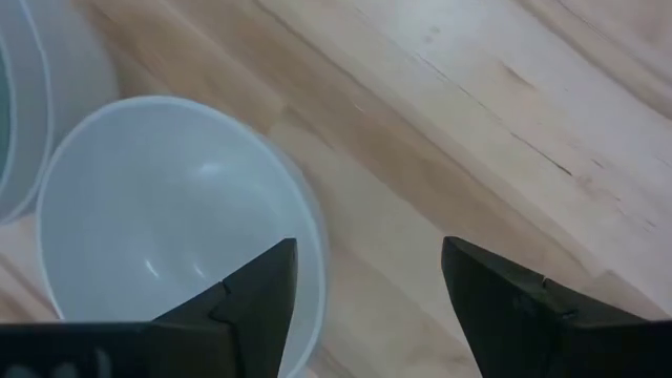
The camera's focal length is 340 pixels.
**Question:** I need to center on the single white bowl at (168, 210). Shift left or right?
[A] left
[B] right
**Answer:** A

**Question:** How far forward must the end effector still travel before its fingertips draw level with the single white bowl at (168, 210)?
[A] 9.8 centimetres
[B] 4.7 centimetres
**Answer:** A

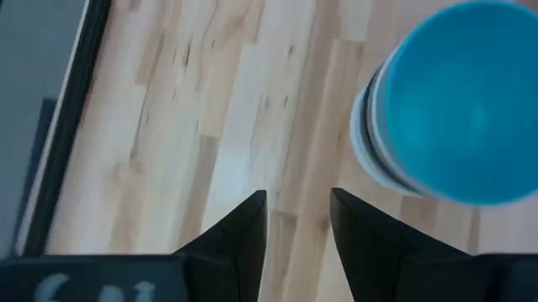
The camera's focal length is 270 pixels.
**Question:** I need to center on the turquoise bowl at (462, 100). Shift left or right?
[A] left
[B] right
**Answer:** B

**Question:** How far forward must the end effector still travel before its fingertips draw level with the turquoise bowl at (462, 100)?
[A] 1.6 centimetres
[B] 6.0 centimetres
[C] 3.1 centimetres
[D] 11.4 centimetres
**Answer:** D

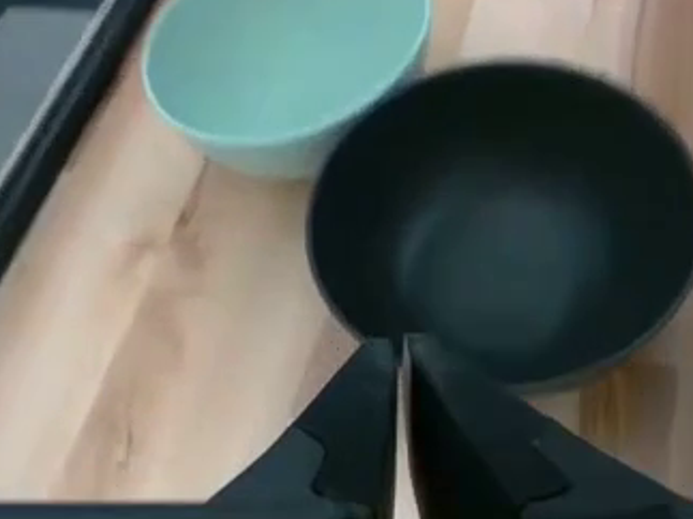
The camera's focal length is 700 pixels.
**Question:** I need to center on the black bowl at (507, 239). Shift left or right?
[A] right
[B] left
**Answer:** A

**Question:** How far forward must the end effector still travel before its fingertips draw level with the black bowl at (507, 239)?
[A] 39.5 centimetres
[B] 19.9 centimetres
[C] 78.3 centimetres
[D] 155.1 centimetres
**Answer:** B

